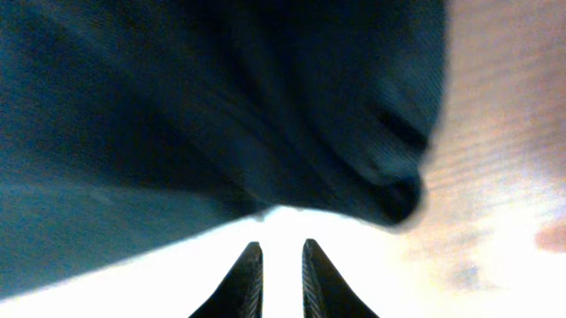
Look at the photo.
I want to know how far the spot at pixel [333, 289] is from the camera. about 6.5cm
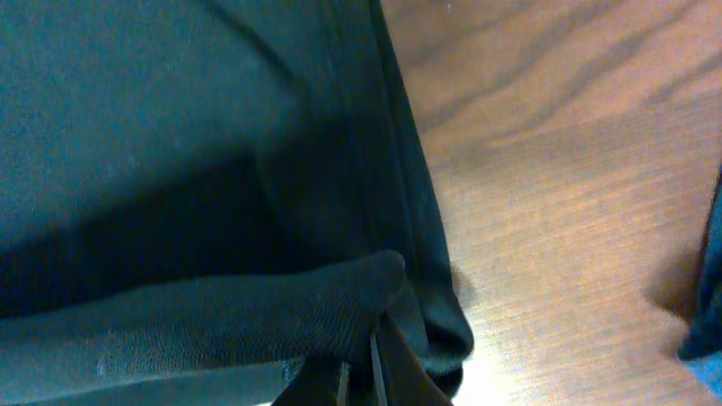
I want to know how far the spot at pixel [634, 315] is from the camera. about 16.3cm
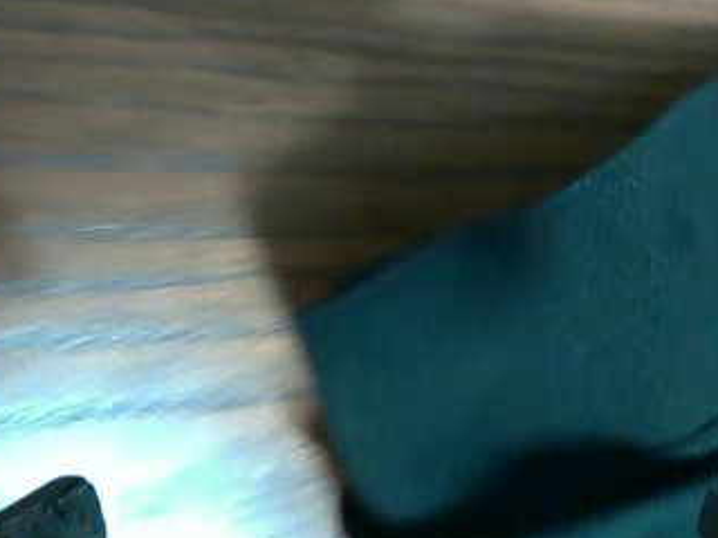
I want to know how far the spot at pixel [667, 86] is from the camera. about 20.0cm
